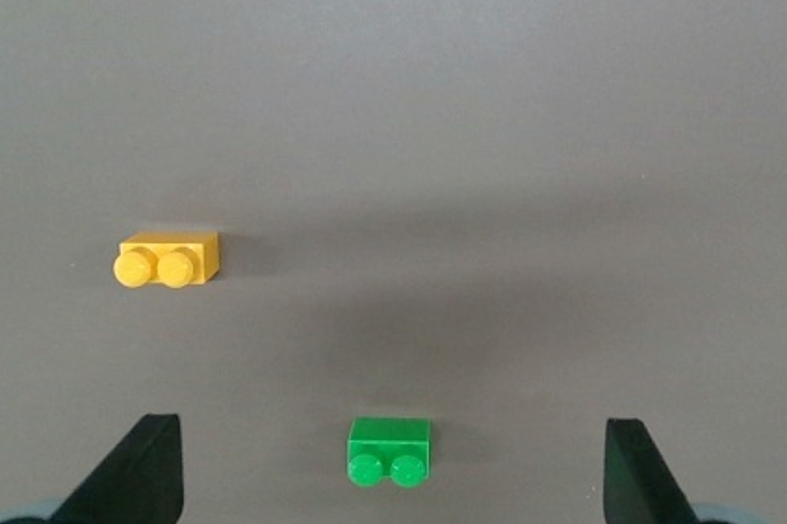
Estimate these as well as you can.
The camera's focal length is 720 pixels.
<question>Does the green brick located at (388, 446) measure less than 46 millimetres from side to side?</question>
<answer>no</answer>
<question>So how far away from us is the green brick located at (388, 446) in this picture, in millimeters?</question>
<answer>553 millimetres</answer>
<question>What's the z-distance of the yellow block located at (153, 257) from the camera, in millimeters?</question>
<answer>527 millimetres</answer>
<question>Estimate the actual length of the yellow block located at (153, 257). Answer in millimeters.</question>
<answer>72 millimetres</answer>
